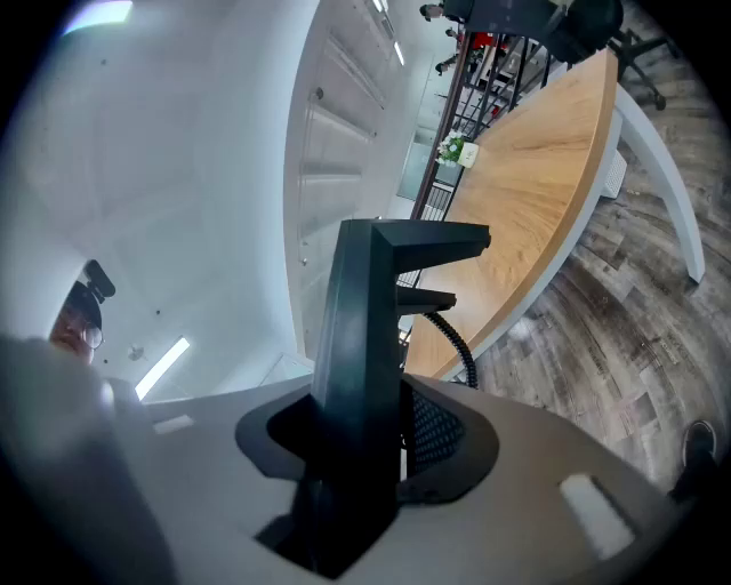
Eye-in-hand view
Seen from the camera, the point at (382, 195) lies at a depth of 5.31 m.
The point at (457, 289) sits 0.49 m from the camera.
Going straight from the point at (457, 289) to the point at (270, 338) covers 3.60 m.
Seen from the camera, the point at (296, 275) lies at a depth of 2.24 m.
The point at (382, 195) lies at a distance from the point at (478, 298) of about 5.90 m.
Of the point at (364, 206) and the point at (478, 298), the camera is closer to the point at (478, 298).
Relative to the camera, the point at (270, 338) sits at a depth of 3.14 m.
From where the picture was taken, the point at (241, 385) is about 2.54 m away.
